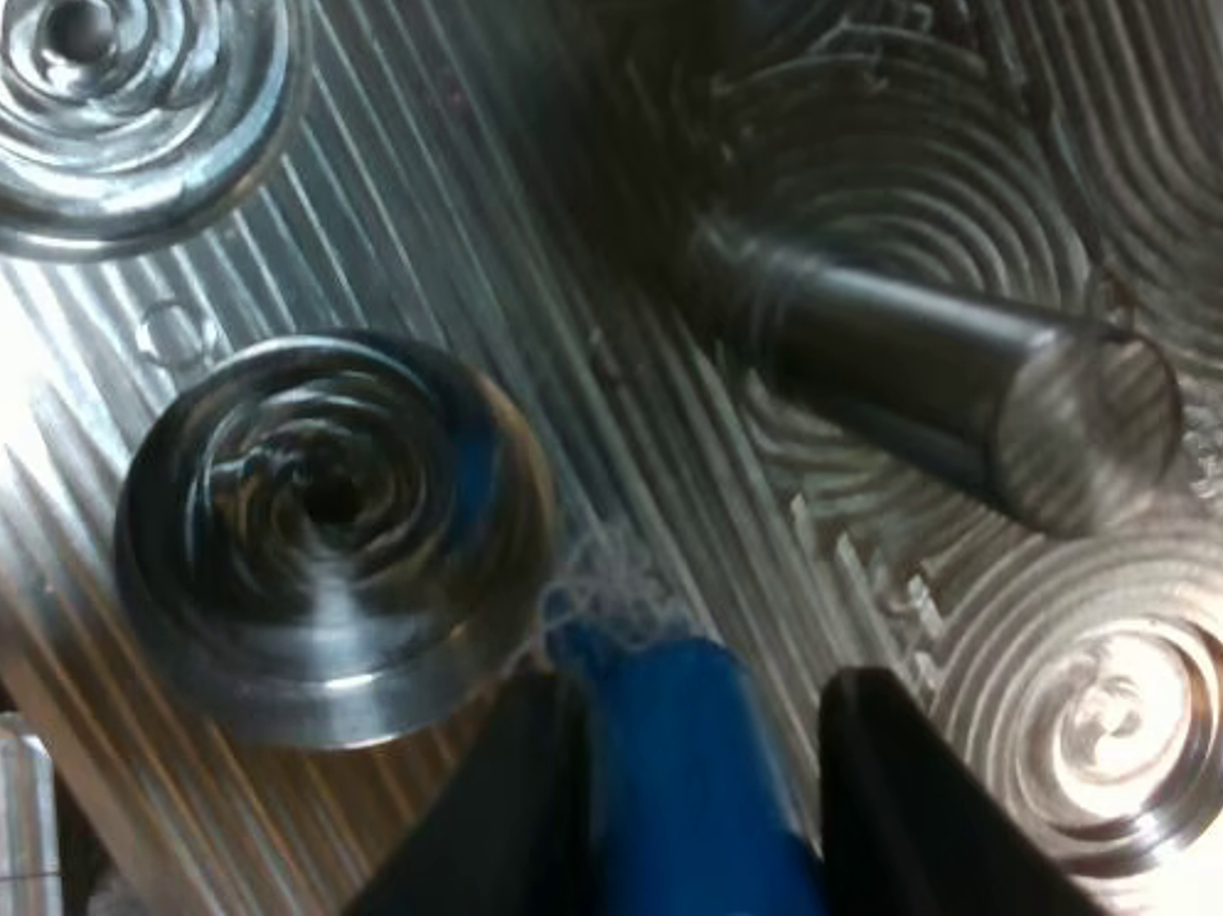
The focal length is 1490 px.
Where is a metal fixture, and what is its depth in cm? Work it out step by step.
Pixel: (338, 520)
Endpoints: (116, 540), (549, 540)
Size in pixels = 549 − 116 = 433 px
True size ≈ 4.0 cm
Depth = focal length × true size ÷ size in pixels = 1490 × 4.0 ÷ 433 = 13.8 cm
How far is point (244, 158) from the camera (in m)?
0.134
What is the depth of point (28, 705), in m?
0.140
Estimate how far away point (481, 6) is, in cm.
13.7
